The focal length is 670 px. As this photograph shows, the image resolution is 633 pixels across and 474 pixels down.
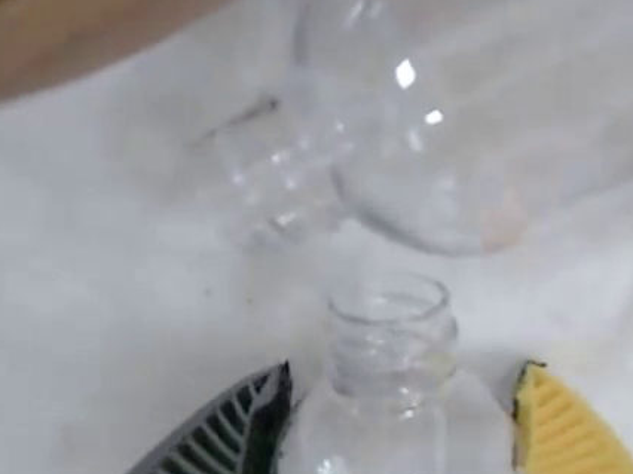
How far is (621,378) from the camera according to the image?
4.72 inches

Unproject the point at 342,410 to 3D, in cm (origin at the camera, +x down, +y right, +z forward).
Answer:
(2.9, 0.4, 11.0)

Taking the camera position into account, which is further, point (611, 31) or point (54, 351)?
point (54, 351)

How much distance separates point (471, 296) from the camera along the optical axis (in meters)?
0.117

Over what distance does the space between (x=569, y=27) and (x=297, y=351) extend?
7.0 cm

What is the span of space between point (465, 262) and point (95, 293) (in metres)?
0.066

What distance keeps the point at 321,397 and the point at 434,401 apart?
0.019 meters

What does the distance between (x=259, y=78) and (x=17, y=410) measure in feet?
0.264

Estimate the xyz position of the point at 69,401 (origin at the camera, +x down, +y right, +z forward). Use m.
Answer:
(0.032, -0.047, 0.131)

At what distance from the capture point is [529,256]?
0.113 meters

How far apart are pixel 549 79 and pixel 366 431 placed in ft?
0.204

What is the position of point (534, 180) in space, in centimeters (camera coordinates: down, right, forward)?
(-0.9, 3.6, 10.8)

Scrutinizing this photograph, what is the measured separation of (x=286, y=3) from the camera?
0.103 meters

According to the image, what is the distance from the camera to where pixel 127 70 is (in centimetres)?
10.9

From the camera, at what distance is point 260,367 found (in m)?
0.125

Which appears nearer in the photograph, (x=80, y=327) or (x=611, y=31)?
(x=611, y=31)

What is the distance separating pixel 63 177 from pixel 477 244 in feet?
0.231

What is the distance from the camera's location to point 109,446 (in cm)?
13.4

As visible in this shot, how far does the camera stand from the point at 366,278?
11.7 cm

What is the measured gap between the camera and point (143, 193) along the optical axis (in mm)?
115
